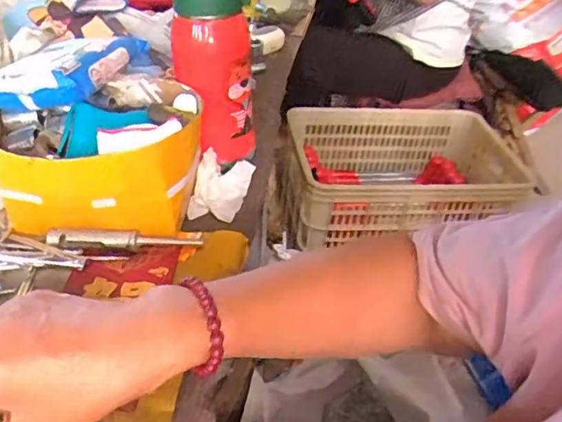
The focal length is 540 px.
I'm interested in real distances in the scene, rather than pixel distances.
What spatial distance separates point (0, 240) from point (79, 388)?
24.3cm

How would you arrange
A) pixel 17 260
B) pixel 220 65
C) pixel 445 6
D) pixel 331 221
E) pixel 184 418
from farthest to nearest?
pixel 445 6 > pixel 331 221 > pixel 220 65 > pixel 17 260 > pixel 184 418

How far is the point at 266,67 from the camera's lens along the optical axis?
79.4 centimetres

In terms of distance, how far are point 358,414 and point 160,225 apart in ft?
2.221

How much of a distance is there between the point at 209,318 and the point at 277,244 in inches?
28.23

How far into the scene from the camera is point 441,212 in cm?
120.0

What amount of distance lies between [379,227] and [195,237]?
2.570ft

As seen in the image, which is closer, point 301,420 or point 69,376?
point 69,376

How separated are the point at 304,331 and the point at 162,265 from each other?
0.160 metres

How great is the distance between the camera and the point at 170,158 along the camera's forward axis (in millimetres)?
448

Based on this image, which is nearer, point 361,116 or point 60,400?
point 60,400

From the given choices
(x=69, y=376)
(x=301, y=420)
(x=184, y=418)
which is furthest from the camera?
(x=301, y=420)

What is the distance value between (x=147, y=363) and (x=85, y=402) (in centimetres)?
3.8

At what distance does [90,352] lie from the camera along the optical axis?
11.67 inches

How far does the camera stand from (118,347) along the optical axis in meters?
0.303

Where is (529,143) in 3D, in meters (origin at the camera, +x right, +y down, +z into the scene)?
(0.860, -0.233, 1.862)

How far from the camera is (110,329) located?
1.011ft

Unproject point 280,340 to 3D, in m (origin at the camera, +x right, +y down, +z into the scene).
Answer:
(0.000, 0.086, 0.356)

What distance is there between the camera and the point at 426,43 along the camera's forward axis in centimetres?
146.6

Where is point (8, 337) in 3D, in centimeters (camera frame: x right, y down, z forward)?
(-14.8, 6.9, 29.2)

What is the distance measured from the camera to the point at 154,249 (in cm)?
47.5

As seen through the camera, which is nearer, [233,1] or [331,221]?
[233,1]

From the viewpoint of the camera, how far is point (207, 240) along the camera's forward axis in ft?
1.576
